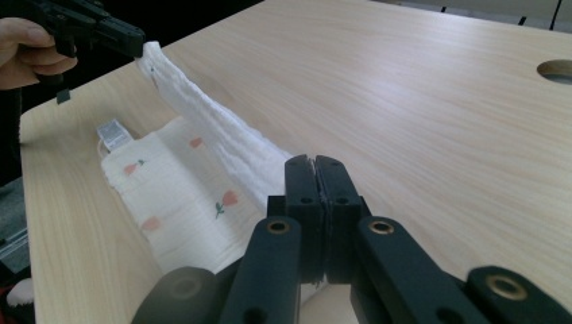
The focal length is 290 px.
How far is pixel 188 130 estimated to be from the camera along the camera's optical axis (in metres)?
0.35

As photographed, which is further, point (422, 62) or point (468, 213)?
point (422, 62)

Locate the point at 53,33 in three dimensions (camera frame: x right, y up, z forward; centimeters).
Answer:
(-21.6, 12.1, 27.1)

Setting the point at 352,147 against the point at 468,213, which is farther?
the point at 352,147

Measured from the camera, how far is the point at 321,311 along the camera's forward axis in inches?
7.35

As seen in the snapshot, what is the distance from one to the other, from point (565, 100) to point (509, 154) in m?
0.10

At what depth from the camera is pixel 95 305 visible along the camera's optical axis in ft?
0.71

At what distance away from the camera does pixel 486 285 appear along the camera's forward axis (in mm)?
54

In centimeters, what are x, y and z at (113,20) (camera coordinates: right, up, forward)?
(-16.7, 13.9, 28.4)

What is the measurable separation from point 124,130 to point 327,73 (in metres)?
0.28

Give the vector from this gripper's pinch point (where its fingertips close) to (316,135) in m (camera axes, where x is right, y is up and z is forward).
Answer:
(0.024, 0.036, 0.193)

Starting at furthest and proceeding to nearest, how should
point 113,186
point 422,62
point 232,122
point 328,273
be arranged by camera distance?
point 422,62
point 113,186
point 232,122
point 328,273

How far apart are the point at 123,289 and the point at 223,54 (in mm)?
384

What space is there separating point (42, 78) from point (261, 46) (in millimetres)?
297

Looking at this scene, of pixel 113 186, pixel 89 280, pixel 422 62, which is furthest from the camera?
pixel 422 62

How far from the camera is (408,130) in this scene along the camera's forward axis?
28.5 centimetres

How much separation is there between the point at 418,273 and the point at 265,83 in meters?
0.37

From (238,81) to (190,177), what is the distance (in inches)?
7.01

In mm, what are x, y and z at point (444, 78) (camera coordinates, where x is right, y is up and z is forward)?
(181, 95, 329)

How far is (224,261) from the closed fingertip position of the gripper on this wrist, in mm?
141

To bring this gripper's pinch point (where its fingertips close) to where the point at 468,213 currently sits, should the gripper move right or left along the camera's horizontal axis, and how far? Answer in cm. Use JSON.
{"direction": "right", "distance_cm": 12.6}

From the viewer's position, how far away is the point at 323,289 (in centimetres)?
19.6

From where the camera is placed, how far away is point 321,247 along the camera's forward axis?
8.1 cm

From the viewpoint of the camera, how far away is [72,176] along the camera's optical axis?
13.13 inches

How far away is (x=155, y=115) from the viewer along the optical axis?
39.3cm

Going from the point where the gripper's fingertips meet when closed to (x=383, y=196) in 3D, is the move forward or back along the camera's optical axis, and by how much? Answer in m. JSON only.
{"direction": "forward", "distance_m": 0.126}
